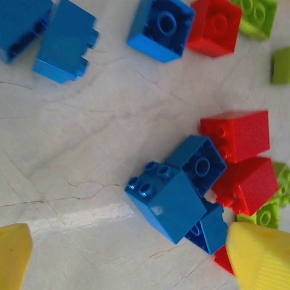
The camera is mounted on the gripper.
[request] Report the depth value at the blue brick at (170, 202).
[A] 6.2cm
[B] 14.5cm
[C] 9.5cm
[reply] B
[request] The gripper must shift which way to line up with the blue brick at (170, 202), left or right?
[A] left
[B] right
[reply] B
